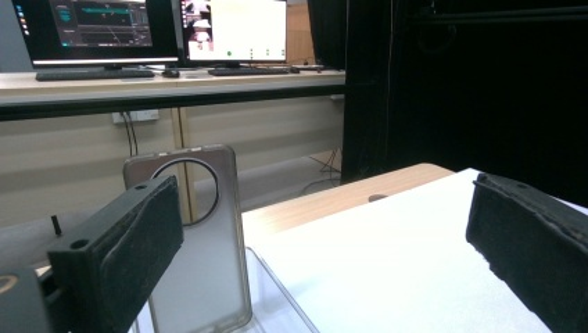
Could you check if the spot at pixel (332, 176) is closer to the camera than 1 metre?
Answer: No
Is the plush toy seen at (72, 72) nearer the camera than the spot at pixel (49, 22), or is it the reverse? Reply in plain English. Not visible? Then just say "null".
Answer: null
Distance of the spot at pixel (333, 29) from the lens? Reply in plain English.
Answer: In camera coordinates, the spot at pixel (333, 29) has a depth of 2.10 metres.
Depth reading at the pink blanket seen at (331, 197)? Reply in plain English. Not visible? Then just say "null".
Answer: null
